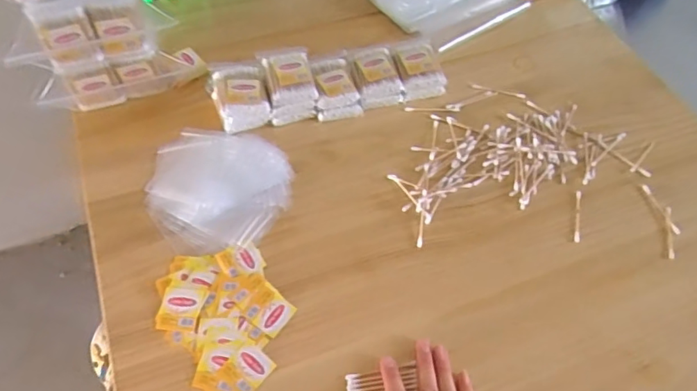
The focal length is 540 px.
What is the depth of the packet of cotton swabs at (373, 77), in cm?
71.5
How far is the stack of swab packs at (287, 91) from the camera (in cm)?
68.9
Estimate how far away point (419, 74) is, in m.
0.709
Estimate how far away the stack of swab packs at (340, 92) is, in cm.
70.4
